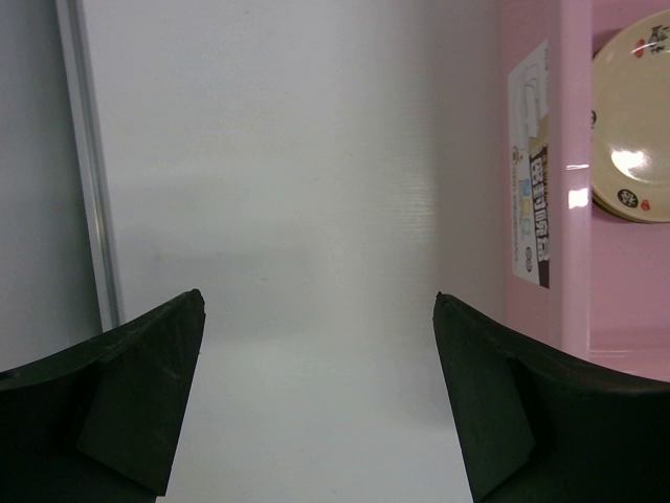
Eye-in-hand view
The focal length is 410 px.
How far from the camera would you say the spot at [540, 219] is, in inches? 10.2 in from the camera.
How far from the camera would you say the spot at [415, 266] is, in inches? 13.7 in from the camera.
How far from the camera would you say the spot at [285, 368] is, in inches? 14.2 in from the camera.
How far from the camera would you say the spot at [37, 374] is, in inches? 2.9 in from the camera.
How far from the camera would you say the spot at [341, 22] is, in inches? 12.9 in from the camera.
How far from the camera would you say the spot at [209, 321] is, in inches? 14.0 in from the camera.
